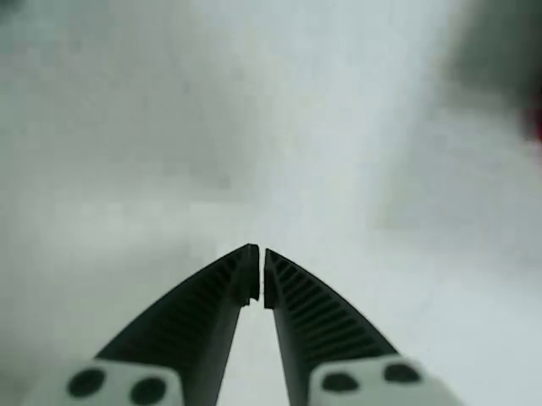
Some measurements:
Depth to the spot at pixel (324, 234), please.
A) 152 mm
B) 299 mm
A
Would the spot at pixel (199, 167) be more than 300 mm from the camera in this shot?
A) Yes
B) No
B
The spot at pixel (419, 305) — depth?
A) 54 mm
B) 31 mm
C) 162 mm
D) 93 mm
C
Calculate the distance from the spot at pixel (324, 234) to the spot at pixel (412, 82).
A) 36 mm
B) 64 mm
B
